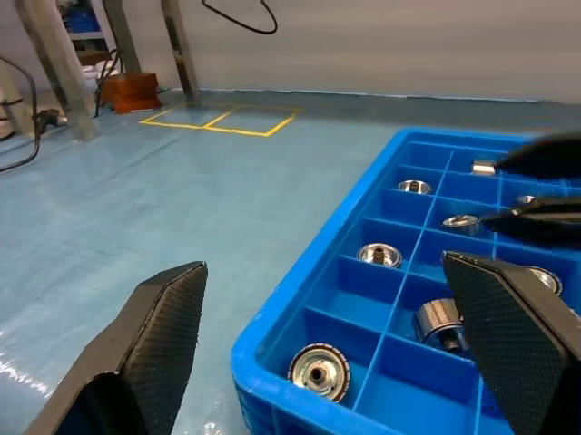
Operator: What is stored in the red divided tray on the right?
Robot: The divided tray is blue, not red, and it has shiny metal parts in it.
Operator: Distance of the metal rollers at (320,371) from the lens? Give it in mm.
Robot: The distance from the camera to the metal rollers at (320,371) is 209 millimeters.
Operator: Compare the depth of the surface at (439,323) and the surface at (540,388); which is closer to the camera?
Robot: Looking at the surface at (439,323) and the surface at (540,388), what sits nearer the lens is the surface at (540,388).
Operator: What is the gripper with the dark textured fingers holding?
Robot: Nothing, as far as can be seen.
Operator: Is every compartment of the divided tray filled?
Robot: No, some of the compartments are empty.
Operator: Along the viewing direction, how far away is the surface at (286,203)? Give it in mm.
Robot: The scene depth at the surface at (286,203) is 433 millimeters.
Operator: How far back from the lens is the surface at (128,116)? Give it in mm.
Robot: The surface at (128,116) is at a depth of 802 millimeters.
